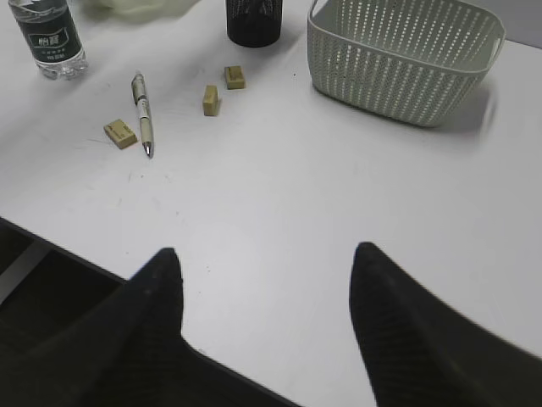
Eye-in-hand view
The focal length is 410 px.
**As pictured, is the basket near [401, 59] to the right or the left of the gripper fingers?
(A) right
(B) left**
(A)

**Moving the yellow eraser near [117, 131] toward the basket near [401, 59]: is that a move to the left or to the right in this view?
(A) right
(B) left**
(A)

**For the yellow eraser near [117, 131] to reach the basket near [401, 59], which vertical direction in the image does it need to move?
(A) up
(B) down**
(A)

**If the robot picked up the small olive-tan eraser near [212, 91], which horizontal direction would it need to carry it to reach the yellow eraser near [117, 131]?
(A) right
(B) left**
(B)

